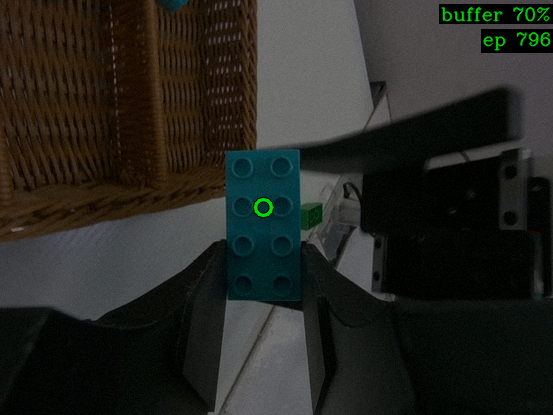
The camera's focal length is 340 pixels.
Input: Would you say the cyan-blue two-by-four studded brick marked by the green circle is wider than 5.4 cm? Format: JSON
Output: {"result": false}
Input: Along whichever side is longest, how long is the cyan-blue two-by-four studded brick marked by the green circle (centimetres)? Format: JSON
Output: {"result_cm": 6.4}
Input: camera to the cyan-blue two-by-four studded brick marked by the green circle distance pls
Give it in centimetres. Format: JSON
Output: {"result_cm": 14.3}
